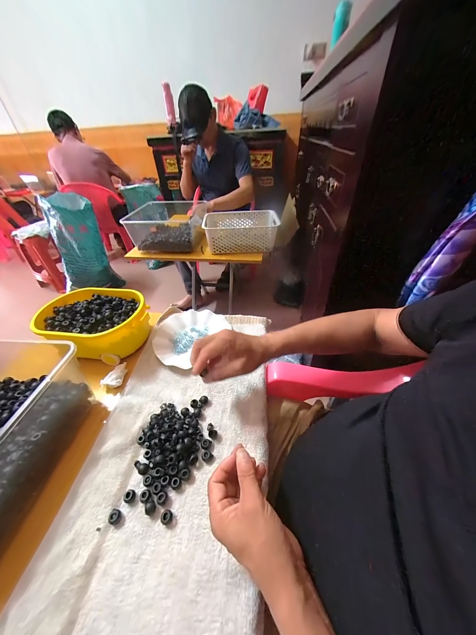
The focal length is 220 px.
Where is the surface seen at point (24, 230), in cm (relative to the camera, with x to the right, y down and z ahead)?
(-144.6, -58.7, 148.8)

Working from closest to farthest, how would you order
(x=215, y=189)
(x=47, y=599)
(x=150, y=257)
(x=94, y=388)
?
(x=47, y=599) < (x=94, y=388) < (x=150, y=257) < (x=215, y=189)

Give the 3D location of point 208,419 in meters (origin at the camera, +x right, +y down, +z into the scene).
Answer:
(-0.054, 0.185, 0.399)

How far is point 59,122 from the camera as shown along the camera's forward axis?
158.5 cm

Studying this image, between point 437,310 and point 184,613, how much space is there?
0.47 m

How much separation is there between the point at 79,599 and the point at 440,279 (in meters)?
0.83

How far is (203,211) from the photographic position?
1168mm

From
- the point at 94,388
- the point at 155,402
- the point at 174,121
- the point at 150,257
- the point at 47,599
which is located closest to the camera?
the point at 47,599

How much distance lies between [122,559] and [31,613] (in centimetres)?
9.7

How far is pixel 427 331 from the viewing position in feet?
1.03

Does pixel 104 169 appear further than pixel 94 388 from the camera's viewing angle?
Yes

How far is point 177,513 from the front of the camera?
30.4 centimetres

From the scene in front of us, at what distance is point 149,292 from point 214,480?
201.1 centimetres

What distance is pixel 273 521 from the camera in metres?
0.23

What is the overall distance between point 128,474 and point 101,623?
138mm

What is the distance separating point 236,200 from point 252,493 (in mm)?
1344

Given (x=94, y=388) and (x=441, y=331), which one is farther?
(x=94, y=388)

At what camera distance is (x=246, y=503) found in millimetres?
242

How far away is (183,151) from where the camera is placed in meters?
1.20

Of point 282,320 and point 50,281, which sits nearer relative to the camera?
point 282,320

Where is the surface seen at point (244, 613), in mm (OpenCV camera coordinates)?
(7, 321, 239)

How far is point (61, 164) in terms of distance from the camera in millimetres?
1582

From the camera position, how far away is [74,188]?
1568 millimetres
